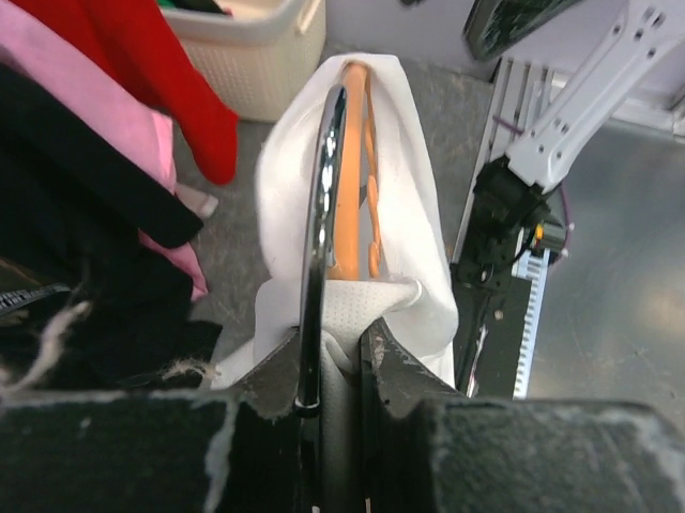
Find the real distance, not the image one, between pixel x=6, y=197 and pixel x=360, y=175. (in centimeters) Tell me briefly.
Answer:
The distance separating pixel x=6, y=197 and pixel x=360, y=175 is roughly 30.4cm.
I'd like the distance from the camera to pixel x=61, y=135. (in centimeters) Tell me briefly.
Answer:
The camera is separated from pixel x=61, y=135 by 28.2cm.
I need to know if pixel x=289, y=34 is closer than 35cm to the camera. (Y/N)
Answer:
N.
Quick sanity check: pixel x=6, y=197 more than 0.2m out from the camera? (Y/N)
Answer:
Y.
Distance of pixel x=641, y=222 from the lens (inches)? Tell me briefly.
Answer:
Looking through the camera, pixel x=641, y=222 is about 23.6in away.
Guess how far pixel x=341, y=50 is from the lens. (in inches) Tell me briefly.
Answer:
From the lens, pixel x=341, y=50 is about 28.9in away.
